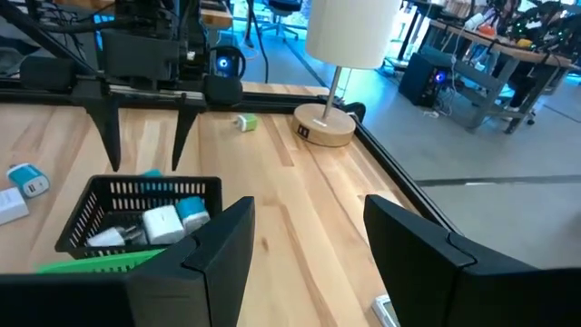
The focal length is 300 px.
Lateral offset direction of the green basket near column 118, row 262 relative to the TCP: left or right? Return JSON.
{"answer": "left"}
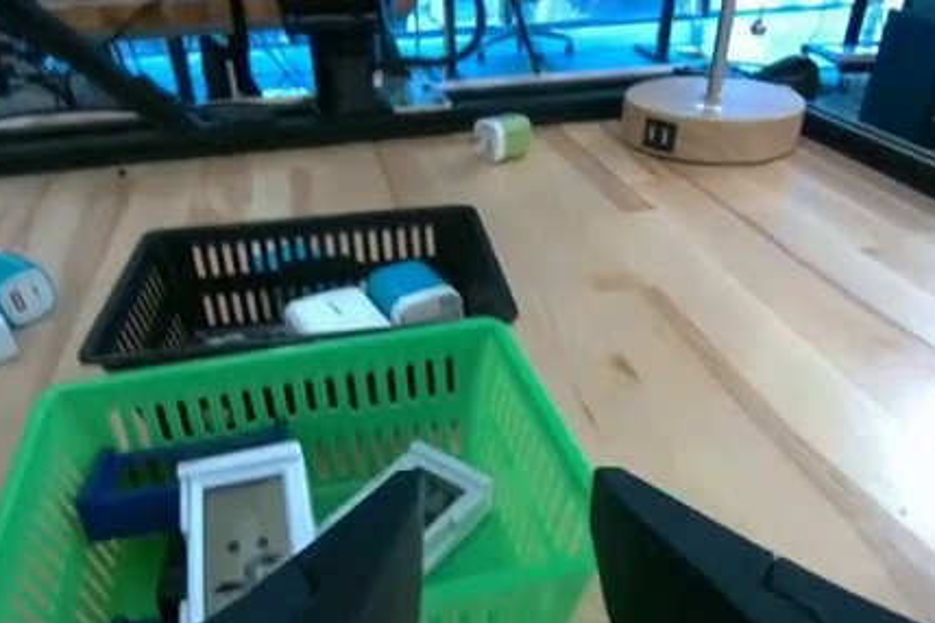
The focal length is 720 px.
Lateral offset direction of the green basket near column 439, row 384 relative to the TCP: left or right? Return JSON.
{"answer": "left"}
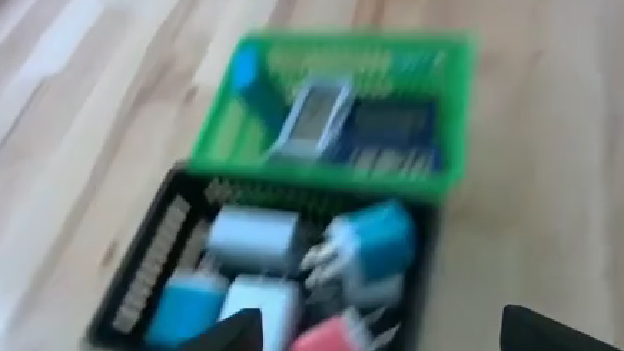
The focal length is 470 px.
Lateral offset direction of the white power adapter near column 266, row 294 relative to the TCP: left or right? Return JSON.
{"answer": "left"}
